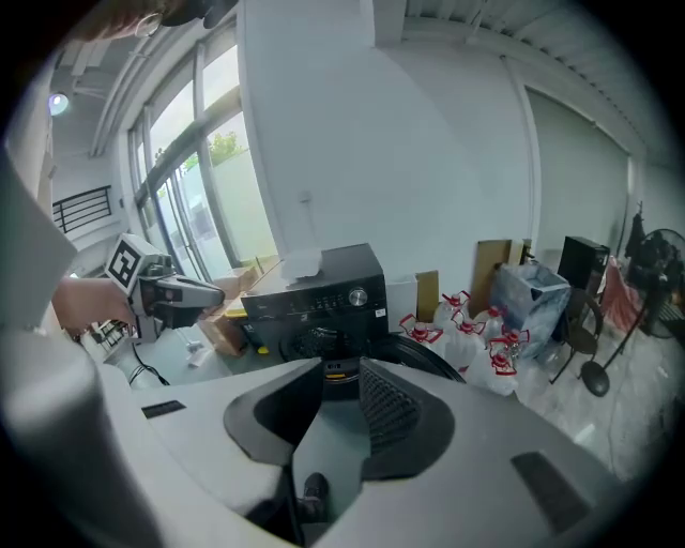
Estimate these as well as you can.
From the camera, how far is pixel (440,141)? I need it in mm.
roughly 850 mm
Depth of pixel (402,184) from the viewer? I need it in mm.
roughly 1040 mm
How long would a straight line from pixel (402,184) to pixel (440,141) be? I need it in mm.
roughly 441 mm
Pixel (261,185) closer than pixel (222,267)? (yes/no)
yes
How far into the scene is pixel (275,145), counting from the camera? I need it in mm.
roughly 1037 mm
